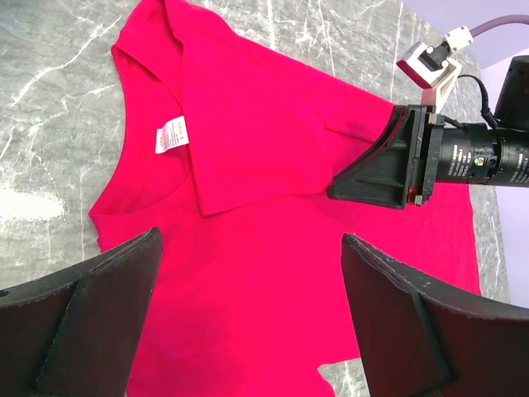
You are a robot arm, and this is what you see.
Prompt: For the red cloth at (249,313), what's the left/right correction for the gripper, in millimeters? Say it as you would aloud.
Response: Left: nine millimetres

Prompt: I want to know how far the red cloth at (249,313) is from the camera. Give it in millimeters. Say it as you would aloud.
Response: Three hundred twenty-seven millimetres

